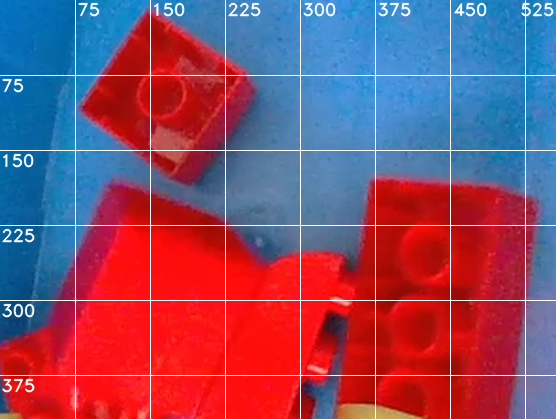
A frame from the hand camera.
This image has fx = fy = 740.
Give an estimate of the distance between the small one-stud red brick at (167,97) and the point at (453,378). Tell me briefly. About 92 mm.
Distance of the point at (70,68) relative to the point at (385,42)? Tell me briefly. Somewhere around 90 mm.
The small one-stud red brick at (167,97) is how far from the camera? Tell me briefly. I'd estimate 181 mm.
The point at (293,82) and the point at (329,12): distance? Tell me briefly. Somewhere around 21 mm.
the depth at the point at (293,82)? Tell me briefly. I'd estimate 200 mm.
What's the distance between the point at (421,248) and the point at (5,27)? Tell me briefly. Straight line: 113 mm.
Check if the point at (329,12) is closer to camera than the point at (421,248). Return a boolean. false
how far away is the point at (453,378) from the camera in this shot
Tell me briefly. The point at (453,378) sits about 162 mm away.
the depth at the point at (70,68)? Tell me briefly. The camera is 210 mm from the point at (70,68).
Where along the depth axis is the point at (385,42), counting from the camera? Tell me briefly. Its depth is about 197 mm.
